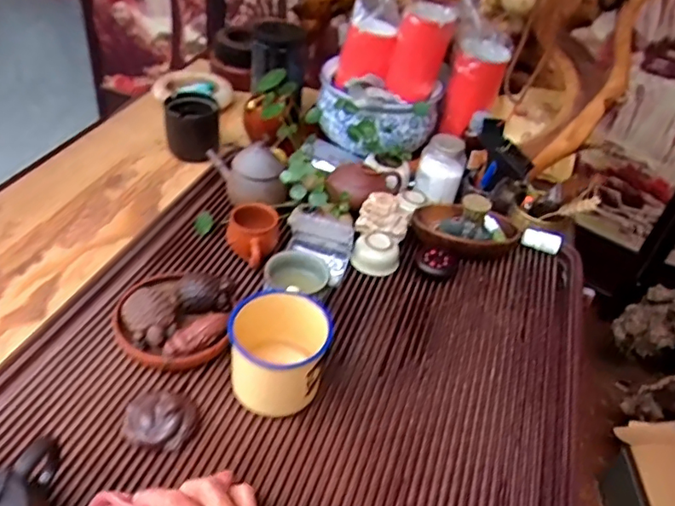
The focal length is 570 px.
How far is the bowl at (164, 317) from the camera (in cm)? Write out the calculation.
Edge pixels: (111, 320), (228, 320)
Actual size ≈ 12.6 cm
Apparent size = 228 - 111 = 117 px
Depth = focal length × actual size / apparent size = 570 × 12.6 / 117 = 61.4 cm
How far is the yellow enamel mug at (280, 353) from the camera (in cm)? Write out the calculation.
Edge pixels: (278, 291), (278, 417)
Actual size ≈ 12.9 cm
Apparent size = 417 - 291 = 126 px
Depth = focal length × actual size / apparent size = 570 × 12.9 / 126 = 58.4 cm
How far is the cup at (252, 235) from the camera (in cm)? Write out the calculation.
Edge pixels: (252, 202), (252, 268)
Actual size ≈ 8.3 cm
Apparent size = 268 - 202 = 66 px
Depth = focal length × actual size / apparent size = 570 × 8.3 / 66 = 71.7 cm
